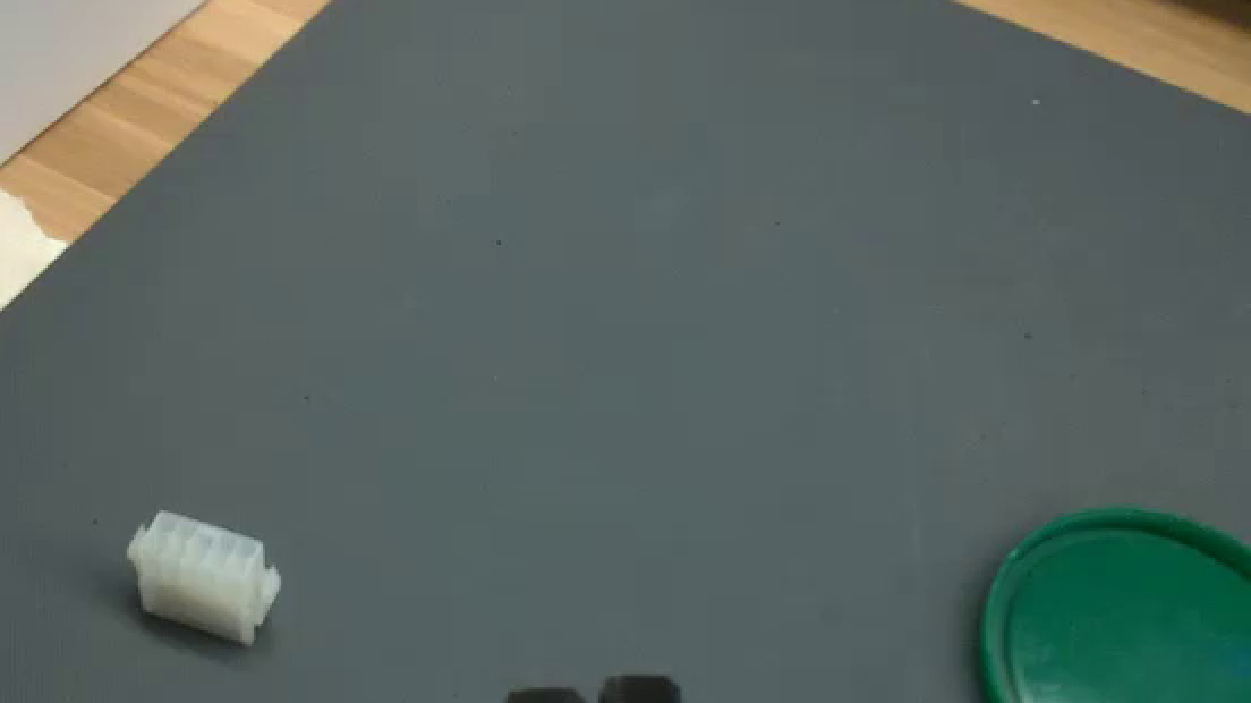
The true width of the white terminal is 0.03 m.
The distance between the lens and the green lid is 0.30 m.
The white terminal appears at a camera distance of 0.27 m.
